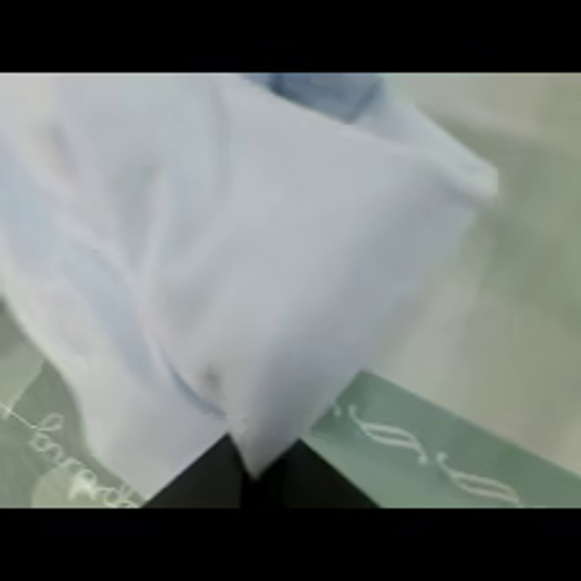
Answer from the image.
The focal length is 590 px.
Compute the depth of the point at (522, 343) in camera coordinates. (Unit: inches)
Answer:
6.6 inches.
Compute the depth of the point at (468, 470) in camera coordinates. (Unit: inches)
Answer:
7.3 inches.
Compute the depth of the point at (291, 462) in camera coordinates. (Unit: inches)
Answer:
6.2 inches.
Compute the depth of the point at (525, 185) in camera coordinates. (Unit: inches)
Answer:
6.1 inches.
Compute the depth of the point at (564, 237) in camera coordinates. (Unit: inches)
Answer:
6.1 inches.
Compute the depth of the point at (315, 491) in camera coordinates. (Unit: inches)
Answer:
5.5 inches.
